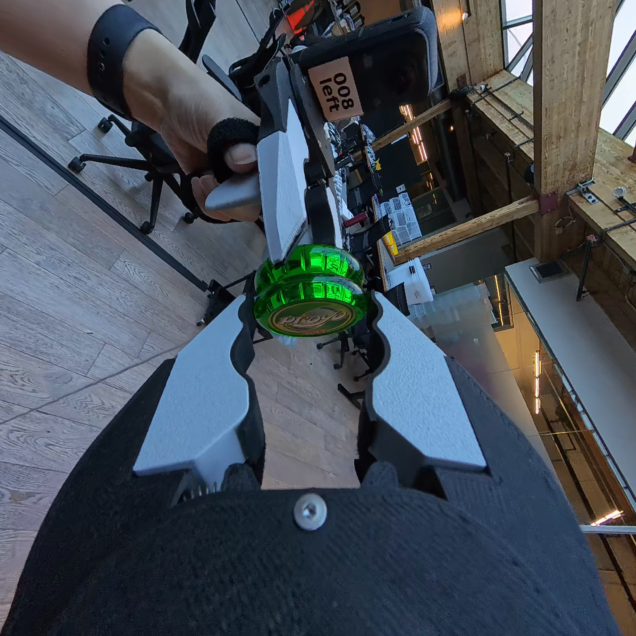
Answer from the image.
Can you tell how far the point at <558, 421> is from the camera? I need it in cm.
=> 372.2
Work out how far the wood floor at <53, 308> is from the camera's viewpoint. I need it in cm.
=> 110.6
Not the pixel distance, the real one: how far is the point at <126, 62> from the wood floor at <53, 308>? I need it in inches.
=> 51.7
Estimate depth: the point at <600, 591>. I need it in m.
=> 0.045
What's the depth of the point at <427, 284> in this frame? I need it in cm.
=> 372.2
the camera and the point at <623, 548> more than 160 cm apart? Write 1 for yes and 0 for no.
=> 1
